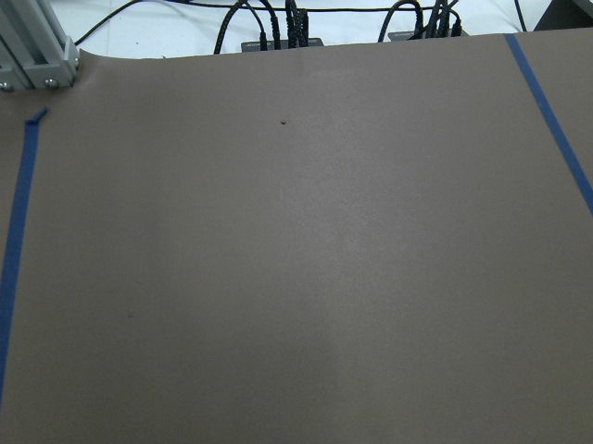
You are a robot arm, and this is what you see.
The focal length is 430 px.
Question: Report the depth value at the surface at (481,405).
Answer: 24 cm

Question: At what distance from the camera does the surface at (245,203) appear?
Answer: 30 cm

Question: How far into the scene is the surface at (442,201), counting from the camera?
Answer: 31 cm

